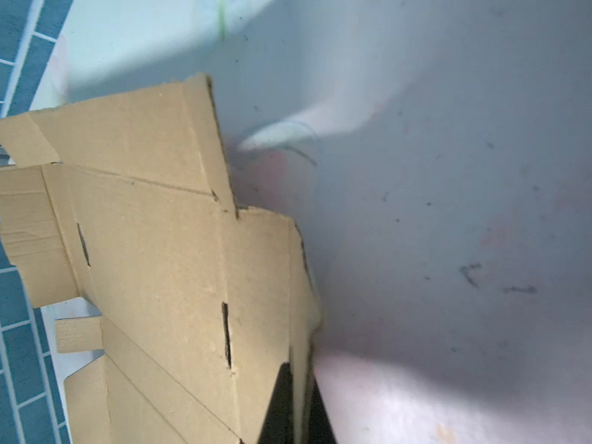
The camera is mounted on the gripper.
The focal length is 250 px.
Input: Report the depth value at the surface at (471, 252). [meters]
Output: approx. 0.077 m
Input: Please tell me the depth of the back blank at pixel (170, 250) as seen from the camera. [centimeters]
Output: approx. 13.8 cm
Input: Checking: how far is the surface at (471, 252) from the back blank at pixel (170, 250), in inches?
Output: approx. 5.4 in
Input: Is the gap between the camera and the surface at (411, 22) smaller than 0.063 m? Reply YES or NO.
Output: NO
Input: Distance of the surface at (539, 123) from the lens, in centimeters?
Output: approx. 6.7 cm
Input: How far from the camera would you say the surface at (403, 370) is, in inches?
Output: approx. 3.6 in
